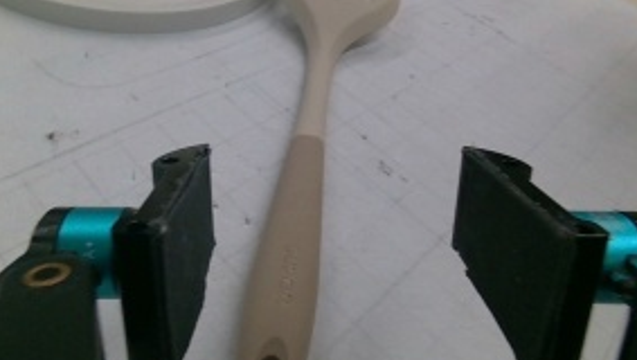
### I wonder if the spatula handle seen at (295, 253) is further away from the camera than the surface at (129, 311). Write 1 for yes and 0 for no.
1

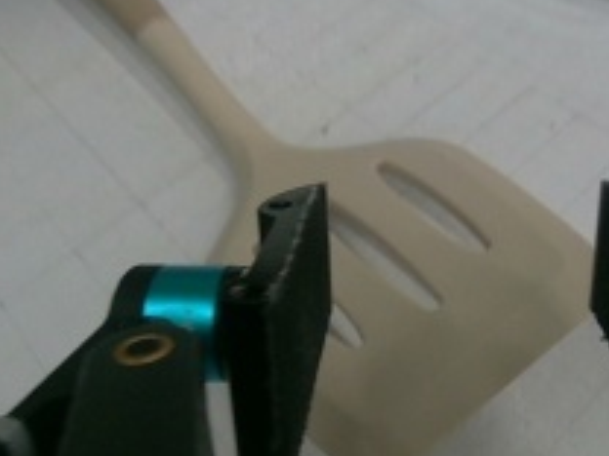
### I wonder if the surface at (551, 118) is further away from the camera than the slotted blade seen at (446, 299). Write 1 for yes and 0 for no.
1

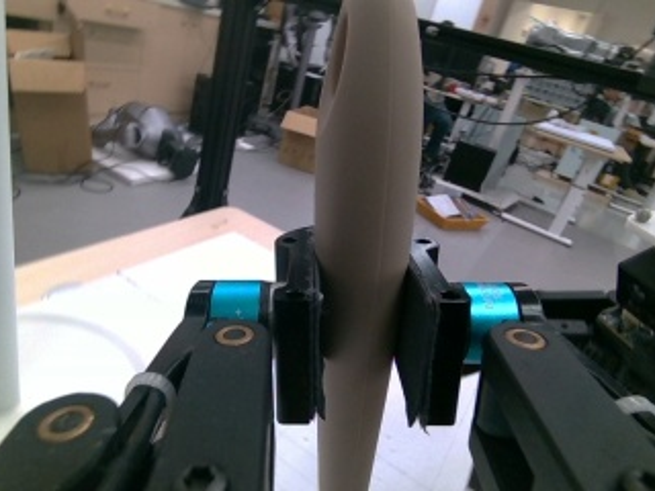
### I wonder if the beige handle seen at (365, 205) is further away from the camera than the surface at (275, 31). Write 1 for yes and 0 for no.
0

